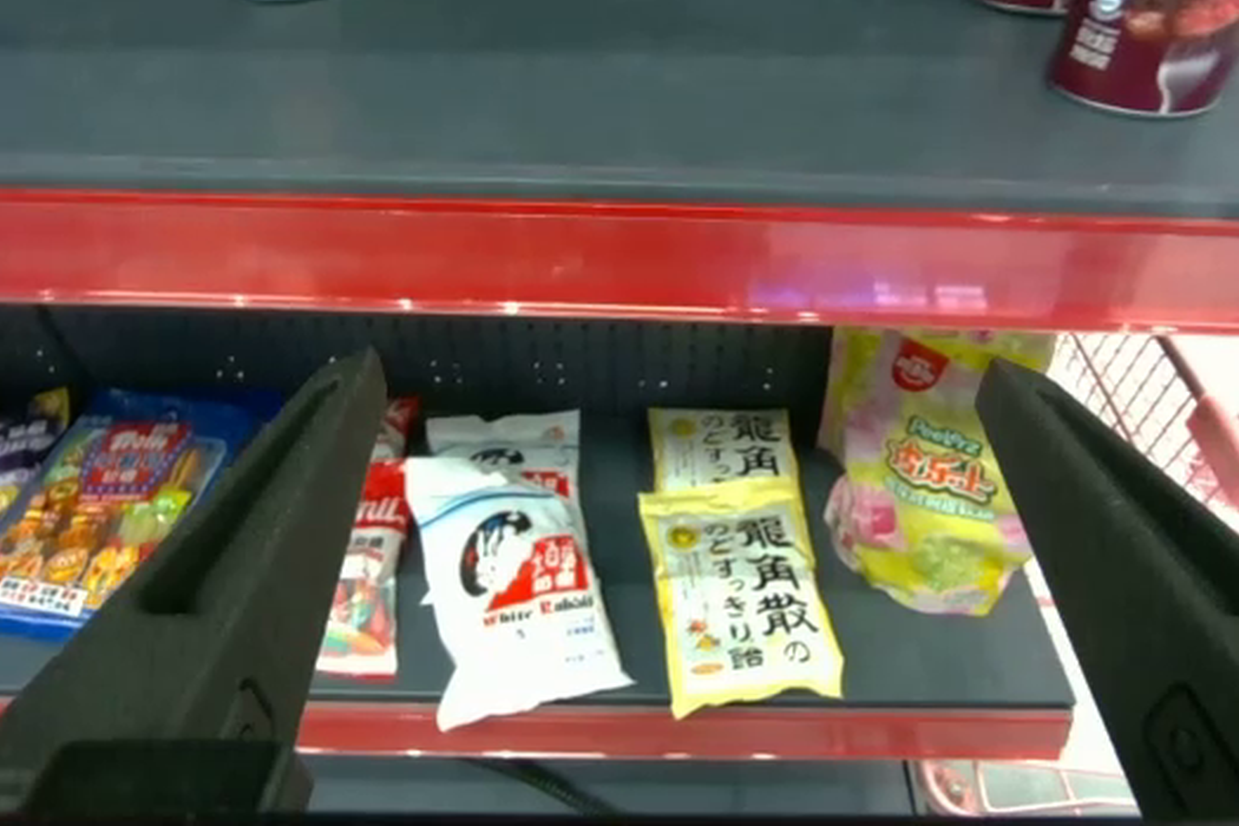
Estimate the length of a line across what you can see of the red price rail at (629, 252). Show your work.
True span ≈ 3.7 cm
Edges: (628, 317), (631, 204)
Apparent span = sqrt((631 - 628)^2 + (317 - 204)^2) = 113 px
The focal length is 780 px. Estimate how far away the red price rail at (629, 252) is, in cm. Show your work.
Depth = focal length * true span / apparent span = 780 * 3.7 / 113 = 25.5 cm
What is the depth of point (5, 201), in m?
0.26
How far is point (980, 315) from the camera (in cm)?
26.2
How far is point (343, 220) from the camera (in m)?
0.26
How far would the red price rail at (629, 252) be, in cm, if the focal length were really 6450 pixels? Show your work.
Depth = focal length * true span / apparent span = 6450 * 3.7 / 113 = 211.2 cm
